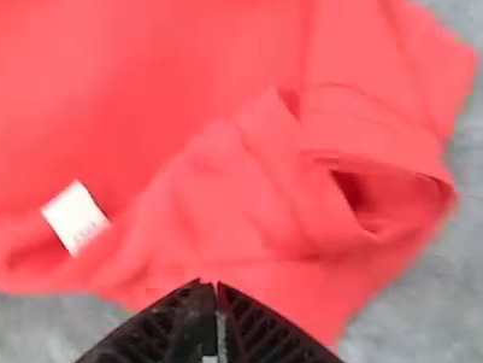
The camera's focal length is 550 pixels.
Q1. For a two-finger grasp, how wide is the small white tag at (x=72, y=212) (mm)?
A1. 16 mm

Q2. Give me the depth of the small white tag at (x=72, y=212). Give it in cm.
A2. 18 cm

